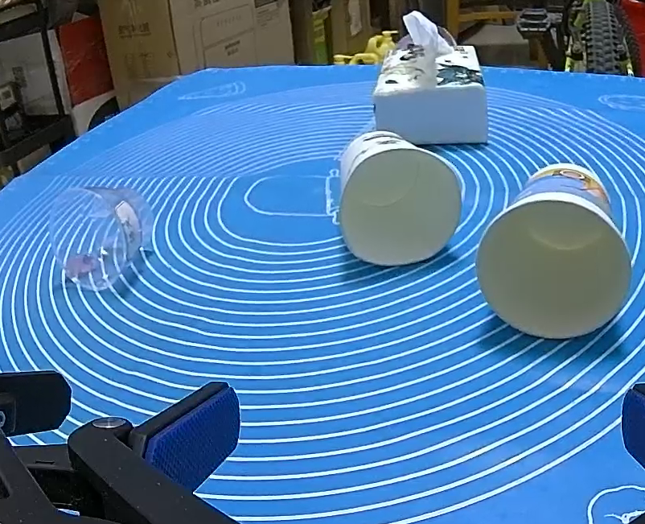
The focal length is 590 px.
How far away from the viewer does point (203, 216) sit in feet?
1.407

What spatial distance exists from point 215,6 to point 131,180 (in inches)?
32.81

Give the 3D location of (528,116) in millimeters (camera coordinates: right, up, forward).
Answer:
(182, 132, 508)

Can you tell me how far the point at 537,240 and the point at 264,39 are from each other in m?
1.248

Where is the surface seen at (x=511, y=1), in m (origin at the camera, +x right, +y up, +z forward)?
(0.703, 1.022, 2.113)

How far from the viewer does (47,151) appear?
130.2 centimetres

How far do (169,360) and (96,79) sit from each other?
1.192 meters

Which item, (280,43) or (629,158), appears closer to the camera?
(629,158)

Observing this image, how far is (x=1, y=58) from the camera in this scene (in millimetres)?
1290

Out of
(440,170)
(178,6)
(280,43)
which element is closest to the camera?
(440,170)

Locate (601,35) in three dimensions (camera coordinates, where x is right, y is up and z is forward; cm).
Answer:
(38.9, 32.8, 75.5)

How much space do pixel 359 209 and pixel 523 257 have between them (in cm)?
10.0

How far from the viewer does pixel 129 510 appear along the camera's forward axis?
0.236 feet

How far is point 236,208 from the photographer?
0.431 meters

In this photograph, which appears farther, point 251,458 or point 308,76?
point 308,76

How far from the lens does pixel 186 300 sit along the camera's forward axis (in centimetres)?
34.1

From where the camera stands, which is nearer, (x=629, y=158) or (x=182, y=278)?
(x=182, y=278)

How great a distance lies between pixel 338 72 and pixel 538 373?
1.783 feet

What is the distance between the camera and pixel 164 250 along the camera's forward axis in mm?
393

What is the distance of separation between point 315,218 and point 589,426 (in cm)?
23.1

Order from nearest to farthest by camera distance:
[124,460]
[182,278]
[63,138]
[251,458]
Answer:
[124,460] → [251,458] → [182,278] → [63,138]

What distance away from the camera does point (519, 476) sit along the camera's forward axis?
206mm

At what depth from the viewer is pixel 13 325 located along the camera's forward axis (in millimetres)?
346
